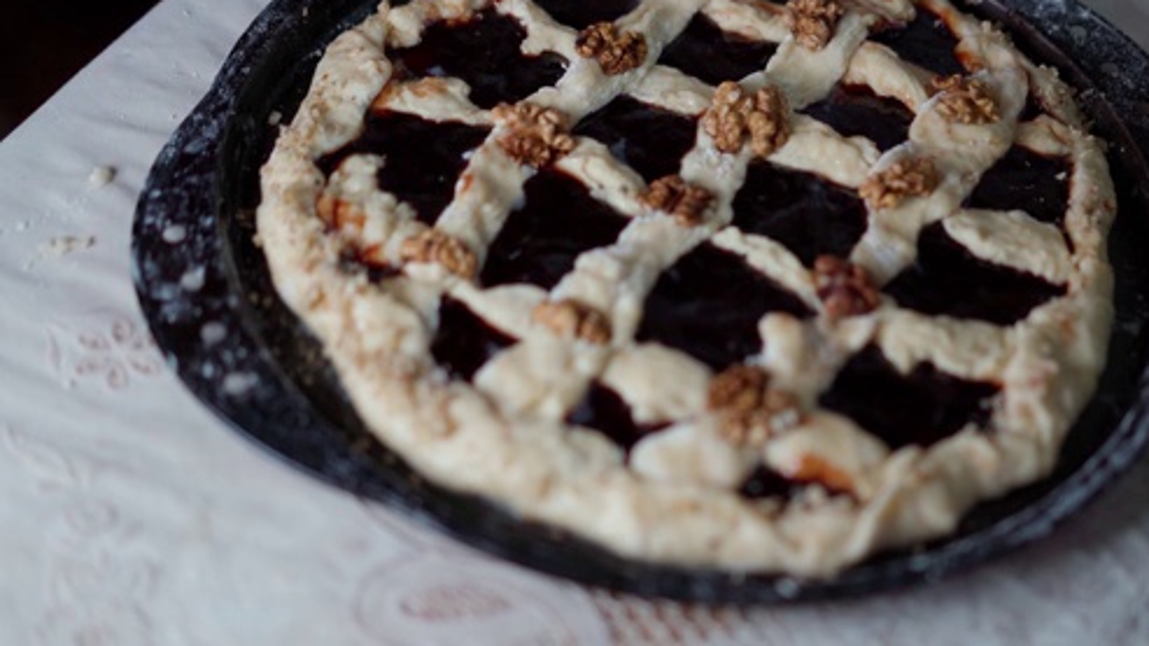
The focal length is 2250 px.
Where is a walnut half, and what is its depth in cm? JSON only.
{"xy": [751, 404], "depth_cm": 66.9}
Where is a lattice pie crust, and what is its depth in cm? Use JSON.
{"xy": [698, 246], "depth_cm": 72.7}
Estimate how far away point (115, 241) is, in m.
0.747
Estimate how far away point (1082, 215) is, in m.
0.754
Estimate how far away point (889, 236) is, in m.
0.734
